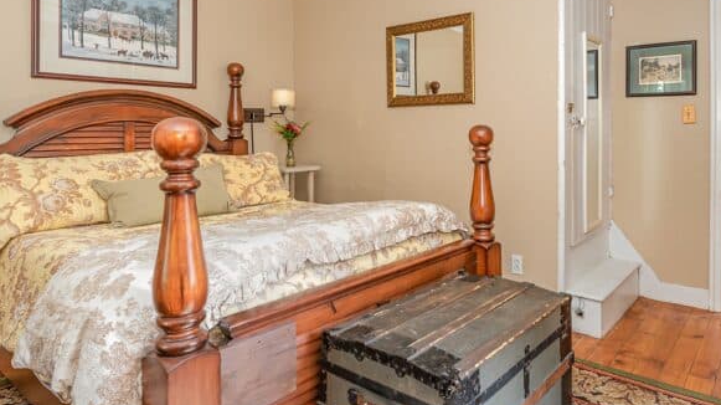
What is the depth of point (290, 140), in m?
4.184
